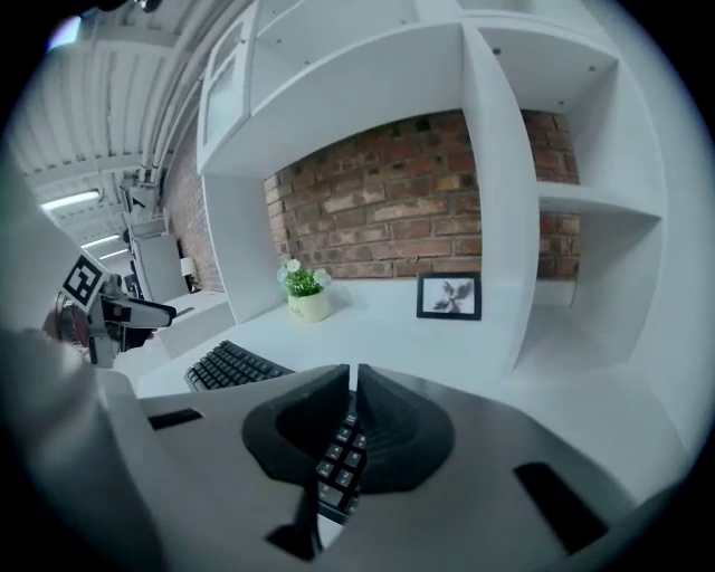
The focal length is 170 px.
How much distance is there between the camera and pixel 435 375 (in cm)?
22.7

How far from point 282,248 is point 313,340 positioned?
1.624 feet

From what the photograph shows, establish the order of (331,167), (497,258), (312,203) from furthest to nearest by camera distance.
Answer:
(312,203), (331,167), (497,258)

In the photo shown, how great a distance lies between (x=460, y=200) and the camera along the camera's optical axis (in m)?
0.37

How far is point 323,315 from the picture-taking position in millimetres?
463

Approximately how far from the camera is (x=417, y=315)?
39.2 cm

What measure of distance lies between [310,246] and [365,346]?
1.479ft

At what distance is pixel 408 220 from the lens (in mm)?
445

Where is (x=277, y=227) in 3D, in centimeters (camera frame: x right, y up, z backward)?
(-34.7, 23.9, -68.1)

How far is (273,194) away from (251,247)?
273 mm

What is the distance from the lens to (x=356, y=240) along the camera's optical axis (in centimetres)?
53.6

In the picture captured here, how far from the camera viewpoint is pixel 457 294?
35.4 centimetres

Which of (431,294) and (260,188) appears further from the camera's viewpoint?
(260,188)

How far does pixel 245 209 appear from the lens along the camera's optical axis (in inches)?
19.65

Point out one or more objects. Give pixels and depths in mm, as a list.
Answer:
- black keyboard (229, 365): 254 mm

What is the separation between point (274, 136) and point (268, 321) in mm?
526

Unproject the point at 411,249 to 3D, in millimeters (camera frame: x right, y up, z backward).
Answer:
(156, 93, -467)

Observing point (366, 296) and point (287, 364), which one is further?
point (366, 296)
